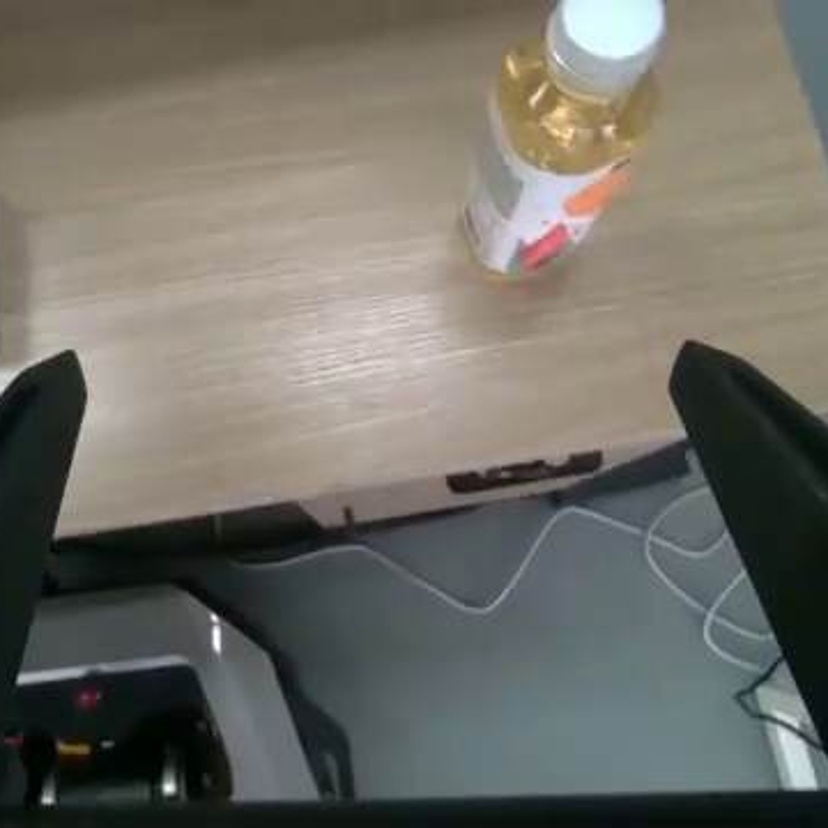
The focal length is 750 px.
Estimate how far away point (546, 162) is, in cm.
31.7
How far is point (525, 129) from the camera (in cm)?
31.4
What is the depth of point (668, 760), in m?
1.087
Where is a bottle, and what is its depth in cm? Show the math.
Location: (576, 95)
Edge pixels: (489, 118), (632, 152)
Apparent span = sqrt((632 - 489)**2 + (152 - 118)**2) = 147 px
Actual span ~ 6.2 cm
Depth = focal length * actual span / apparent span = 750 * 6.2 / 147 = 31.6 cm
